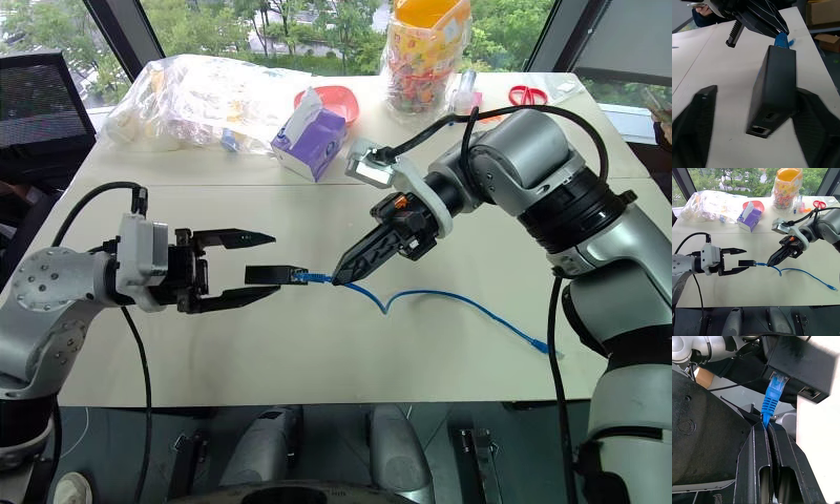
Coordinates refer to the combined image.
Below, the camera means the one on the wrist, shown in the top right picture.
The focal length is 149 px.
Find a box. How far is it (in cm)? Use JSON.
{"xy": [774, 87], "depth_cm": 8.1}
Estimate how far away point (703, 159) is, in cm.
7.2
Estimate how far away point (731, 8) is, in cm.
16.1
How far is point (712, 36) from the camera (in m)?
0.62
